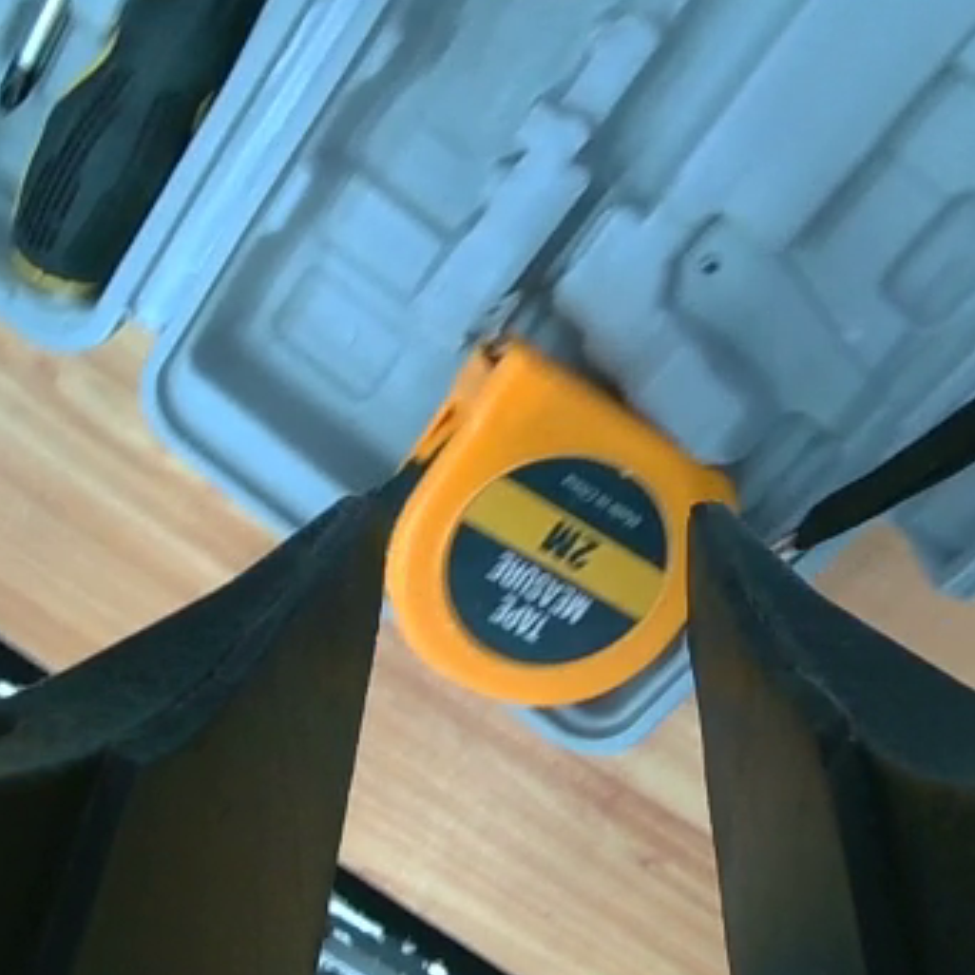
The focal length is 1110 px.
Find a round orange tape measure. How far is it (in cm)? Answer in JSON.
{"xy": [540, 545], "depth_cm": 19.2}
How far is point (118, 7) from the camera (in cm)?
19.2
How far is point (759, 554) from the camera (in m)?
0.122
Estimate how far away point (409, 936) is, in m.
0.281
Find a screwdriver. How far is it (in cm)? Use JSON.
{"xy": [121, 126], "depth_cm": 19.0}
